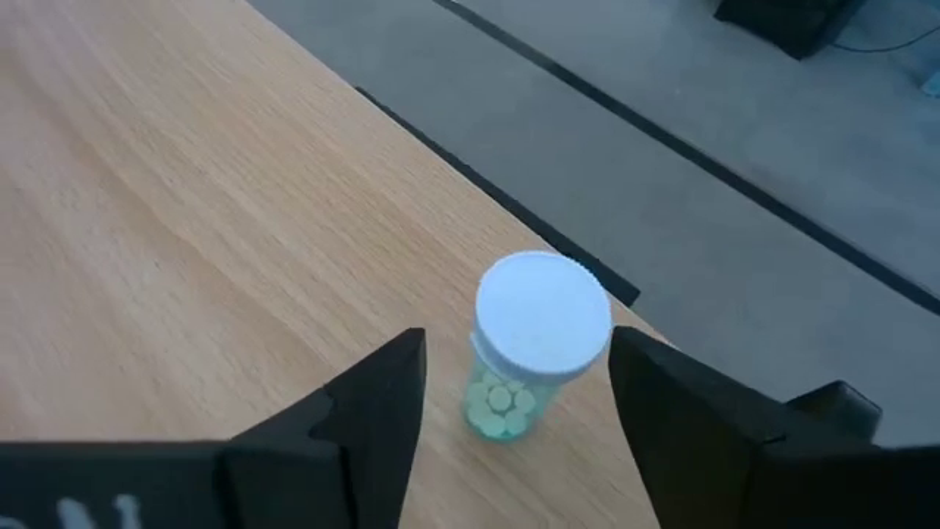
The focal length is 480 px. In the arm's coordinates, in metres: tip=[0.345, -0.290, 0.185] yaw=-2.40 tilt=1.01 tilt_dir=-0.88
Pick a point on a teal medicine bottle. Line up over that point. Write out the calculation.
Teal medicine bottle: at (536, 346)
Going straight down, the gripper lands at: (522, 347)
Offset right in the image ~ 0.000 m
Offset up in the image ~ -0.009 m
Image right, in the arm's axes = (cos(yaw), sin(yaw)) = (cos(-2.40), sin(-2.40)) = (-0.737, -0.675)
Image up, in the arm's axes = (-sin(yaw), cos(yaw)) = (0.675, -0.737)
Move = offset right * image right + offset up * image up = 0.000 * (-0.737, -0.675) + (-0.009) * (0.675, -0.737) = (-0.006, 0.007) m
New position = tip + move = (0.345, -0.290) + (-0.006, 0.007) = (0.339, -0.283) m
Distance to move = sqrt((-0.006)**2 + 0.007**2) = 0.009 m
Lined up already (within 0.02 m)? 0.009 < 0.02, so yes
